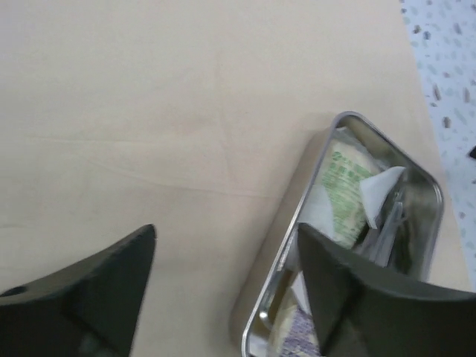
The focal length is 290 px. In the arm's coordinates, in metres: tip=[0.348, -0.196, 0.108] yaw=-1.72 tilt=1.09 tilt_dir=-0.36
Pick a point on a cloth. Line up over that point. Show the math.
Cloth: pixel (169, 114)
Going straight down, the gripper lands at: (187, 233)
Offset right in the image ~ -0.020 m
Offset up in the image ~ 0.096 m
Image right, in the arm's axes = (cos(yaw), sin(yaw)) = (cos(-1.72), sin(-1.72)) = (-0.149, -0.989)
Image up, in the arm's axes = (-sin(yaw), cos(yaw)) = (0.989, -0.149)
Move = offset right * image right + offset up * image up = -0.020 * (-0.149, -0.989) + 0.096 * (0.989, -0.149) = (0.098, 0.005) m
Target = tip + move = (0.348, -0.196) + (0.098, 0.005) = (0.446, -0.191) m
Distance to move = sqrt(0.098**2 + 0.005**2) = 0.098 m
Lined up to begin with (within 0.02 m)? 0.098 >= 0.02, so no
